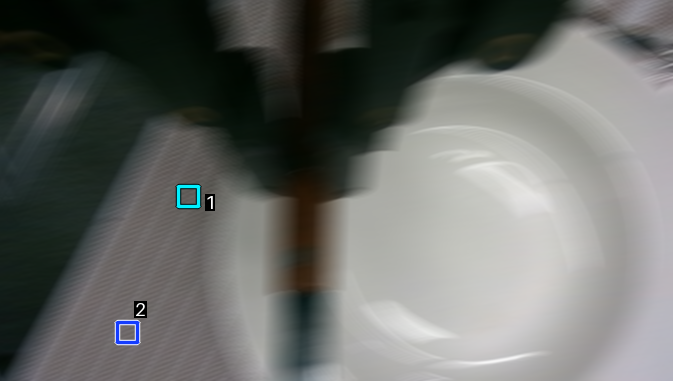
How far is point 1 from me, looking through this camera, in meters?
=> The depth is 0.184 m.
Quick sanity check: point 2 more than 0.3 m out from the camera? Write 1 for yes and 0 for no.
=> 0
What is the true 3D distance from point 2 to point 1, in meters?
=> It comes to 0.082 m.
